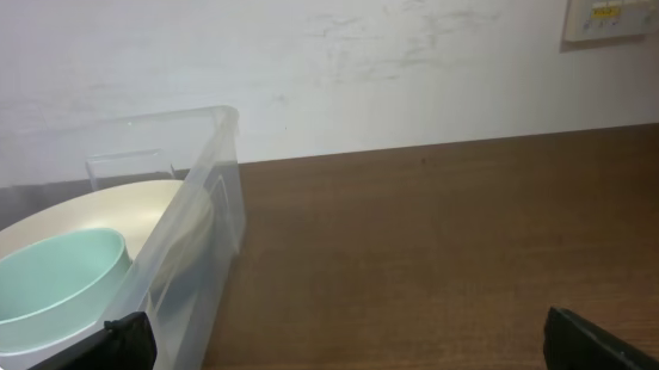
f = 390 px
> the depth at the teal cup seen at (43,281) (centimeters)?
22.9
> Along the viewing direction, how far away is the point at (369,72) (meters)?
0.566
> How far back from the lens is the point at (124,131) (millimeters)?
433
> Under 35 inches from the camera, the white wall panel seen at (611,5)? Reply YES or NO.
YES
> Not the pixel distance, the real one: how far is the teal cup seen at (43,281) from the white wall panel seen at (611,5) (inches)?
26.4
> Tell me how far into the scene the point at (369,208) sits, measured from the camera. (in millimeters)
473
